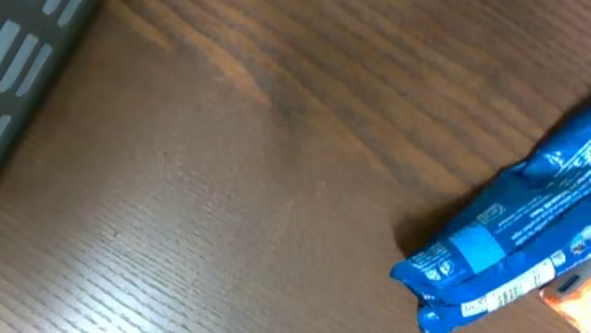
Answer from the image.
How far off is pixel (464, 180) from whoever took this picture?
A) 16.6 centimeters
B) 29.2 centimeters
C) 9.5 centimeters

B) 29.2 centimeters

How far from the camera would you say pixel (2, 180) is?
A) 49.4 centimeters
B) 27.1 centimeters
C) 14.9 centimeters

B) 27.1 centimeters

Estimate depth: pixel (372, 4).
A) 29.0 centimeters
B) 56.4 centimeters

A) 29.0 centimeters

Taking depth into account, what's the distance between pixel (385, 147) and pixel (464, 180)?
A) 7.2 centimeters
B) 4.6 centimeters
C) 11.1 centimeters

B) 4.6 centimeters

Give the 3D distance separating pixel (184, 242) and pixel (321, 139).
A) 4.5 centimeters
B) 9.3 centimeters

B) 9.3 centimeters

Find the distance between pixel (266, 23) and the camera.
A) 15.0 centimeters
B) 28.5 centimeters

B) 28.5 centimeters

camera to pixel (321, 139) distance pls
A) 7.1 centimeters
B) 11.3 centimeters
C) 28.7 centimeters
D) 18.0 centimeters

C) 28.7 centimeters

